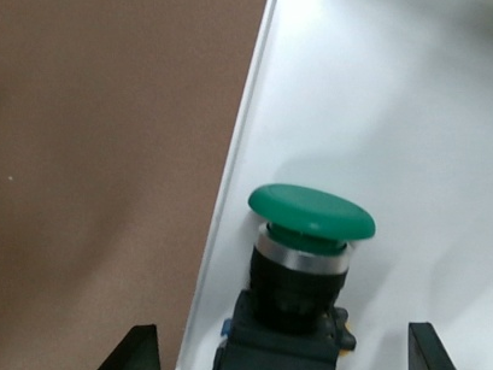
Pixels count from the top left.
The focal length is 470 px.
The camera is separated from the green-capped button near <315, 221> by 13.4 centimeters.
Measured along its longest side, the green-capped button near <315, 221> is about 3.8 centimeters.
